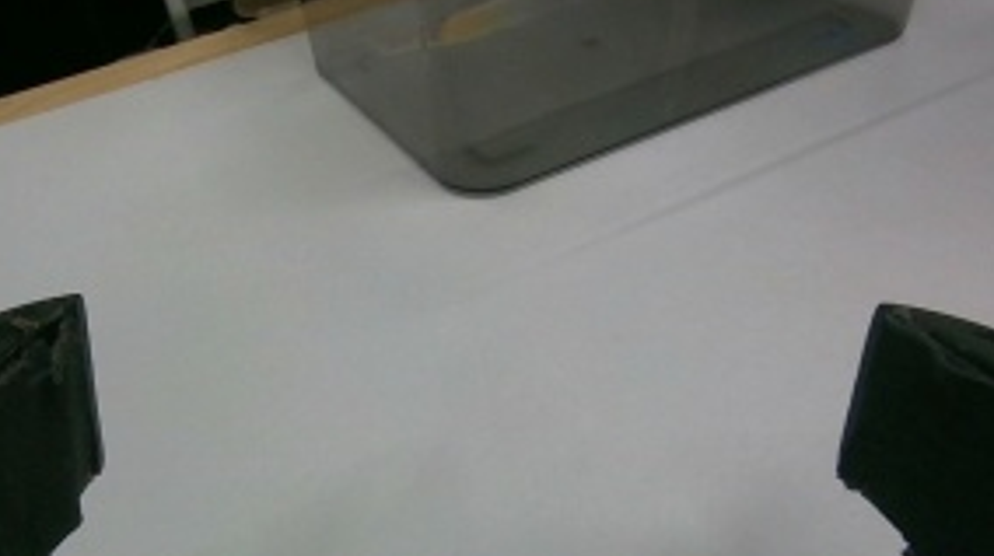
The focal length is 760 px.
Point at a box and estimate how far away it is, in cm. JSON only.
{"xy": [544, 15], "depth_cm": 23.8}
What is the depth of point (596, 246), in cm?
24.3
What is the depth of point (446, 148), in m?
0.267
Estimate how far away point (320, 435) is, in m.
0.200
